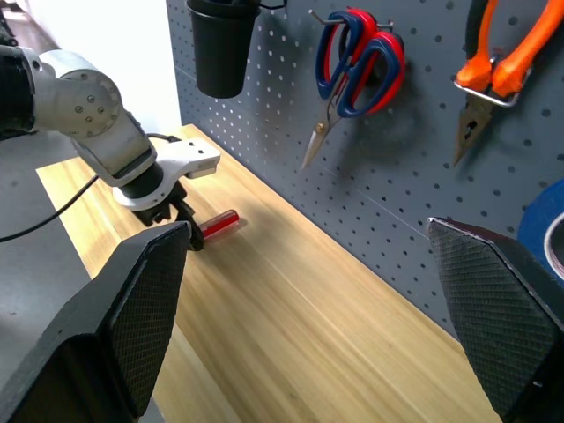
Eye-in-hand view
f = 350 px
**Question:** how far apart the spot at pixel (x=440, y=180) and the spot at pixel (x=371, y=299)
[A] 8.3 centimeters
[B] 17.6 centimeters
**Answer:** B

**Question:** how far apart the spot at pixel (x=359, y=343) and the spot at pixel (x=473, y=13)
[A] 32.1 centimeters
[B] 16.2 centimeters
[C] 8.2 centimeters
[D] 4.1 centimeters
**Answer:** A

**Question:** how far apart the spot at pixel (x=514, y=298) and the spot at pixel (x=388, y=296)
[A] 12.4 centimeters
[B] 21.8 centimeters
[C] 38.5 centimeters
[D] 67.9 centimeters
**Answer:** C

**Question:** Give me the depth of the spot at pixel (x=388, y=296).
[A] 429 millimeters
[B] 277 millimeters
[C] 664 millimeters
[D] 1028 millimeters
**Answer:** A

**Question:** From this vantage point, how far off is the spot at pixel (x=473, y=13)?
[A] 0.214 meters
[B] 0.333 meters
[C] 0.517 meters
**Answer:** A

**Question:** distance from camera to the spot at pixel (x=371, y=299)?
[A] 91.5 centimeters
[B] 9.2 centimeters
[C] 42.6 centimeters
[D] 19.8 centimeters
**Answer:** C

